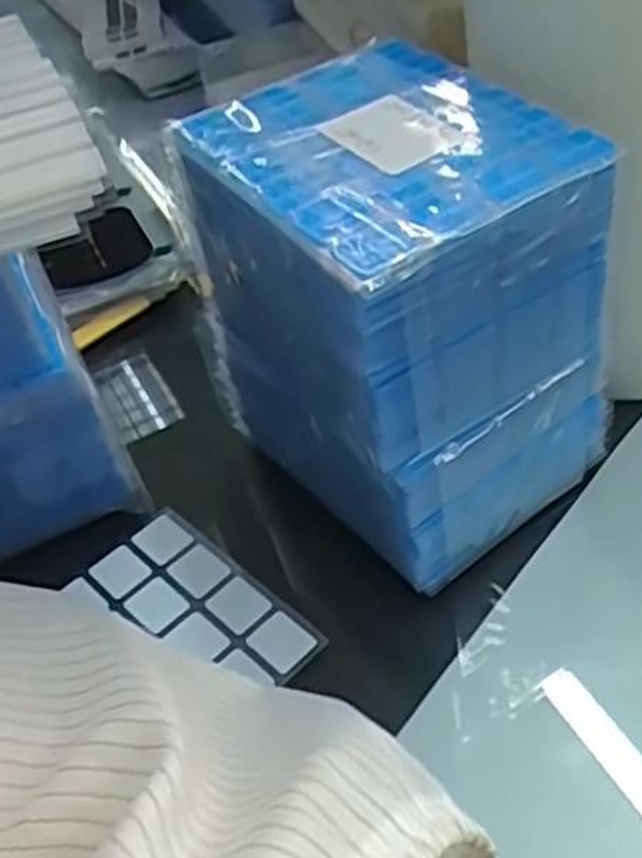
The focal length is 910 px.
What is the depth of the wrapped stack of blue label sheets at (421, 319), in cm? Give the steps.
Edges: (421, 48), (421, 593)
Actual size ~ 18.8 cm
Size in pixels = 593 - 48 = 545 px
Distance from the camera = focal length * actual size / size in pixels = 910 * 18.8 / 545 = 31.4 cm
